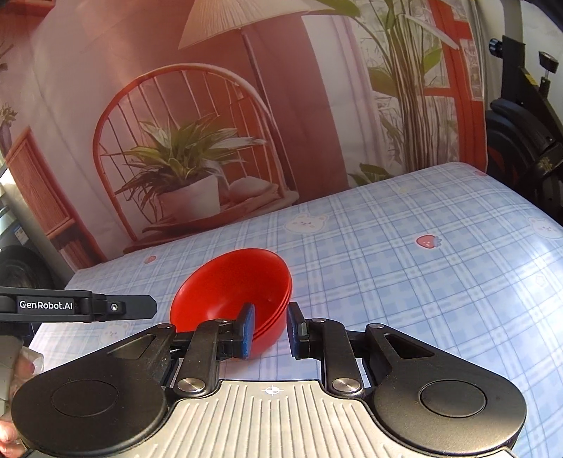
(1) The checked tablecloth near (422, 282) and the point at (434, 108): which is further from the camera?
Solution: The point at (434, 108).
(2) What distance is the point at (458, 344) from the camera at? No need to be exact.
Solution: Roughly 167 millimetres.
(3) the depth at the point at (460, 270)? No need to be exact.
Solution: Roughly 220 millimetres.
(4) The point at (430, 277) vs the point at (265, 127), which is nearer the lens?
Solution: The point at (430, 277).
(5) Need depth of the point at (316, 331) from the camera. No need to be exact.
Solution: Roughly 92 millimetres.
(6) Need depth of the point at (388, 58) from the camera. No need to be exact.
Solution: Roughly 377 millimetres.
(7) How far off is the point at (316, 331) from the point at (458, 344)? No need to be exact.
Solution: Roughly 169 millimetres.
